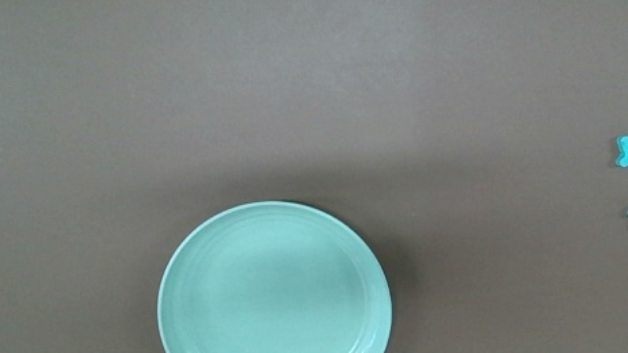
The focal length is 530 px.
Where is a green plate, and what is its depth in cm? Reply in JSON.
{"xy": [274, 299], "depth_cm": 46.7}
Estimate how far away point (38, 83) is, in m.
0.44
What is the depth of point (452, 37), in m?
0.44
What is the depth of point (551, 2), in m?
0.44
